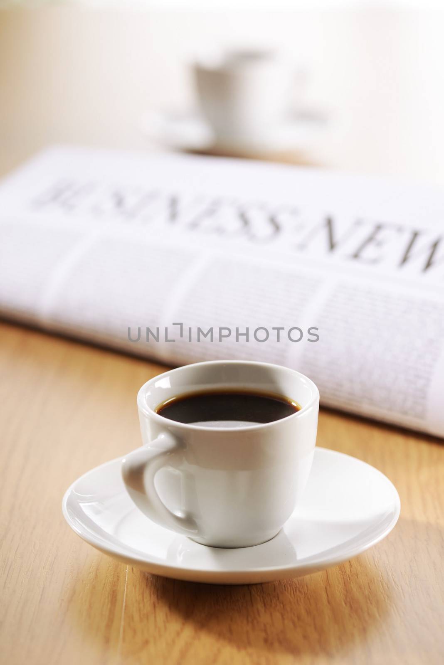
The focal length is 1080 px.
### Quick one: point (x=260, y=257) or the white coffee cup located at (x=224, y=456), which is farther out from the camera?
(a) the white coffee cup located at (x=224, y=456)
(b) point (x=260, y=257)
b

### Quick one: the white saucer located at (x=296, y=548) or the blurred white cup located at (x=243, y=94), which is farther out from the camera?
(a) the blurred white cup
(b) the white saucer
a

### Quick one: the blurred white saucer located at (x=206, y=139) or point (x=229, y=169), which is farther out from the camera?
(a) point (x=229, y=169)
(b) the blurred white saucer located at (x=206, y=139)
b

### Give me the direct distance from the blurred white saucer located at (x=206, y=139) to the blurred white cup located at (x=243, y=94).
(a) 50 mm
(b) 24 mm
a

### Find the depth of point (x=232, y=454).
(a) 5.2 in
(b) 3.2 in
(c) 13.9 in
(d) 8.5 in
c

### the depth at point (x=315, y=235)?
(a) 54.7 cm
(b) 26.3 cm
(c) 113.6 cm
a

